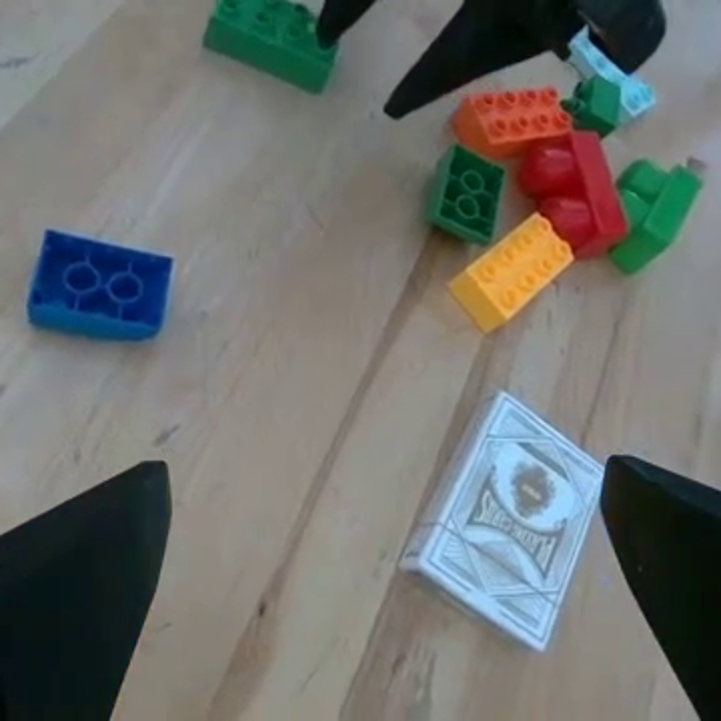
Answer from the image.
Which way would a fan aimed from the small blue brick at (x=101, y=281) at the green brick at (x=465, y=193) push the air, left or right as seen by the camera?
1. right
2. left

1

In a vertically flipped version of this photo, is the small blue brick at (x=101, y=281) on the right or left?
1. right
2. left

2

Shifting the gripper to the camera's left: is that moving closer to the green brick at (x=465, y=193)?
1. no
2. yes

1

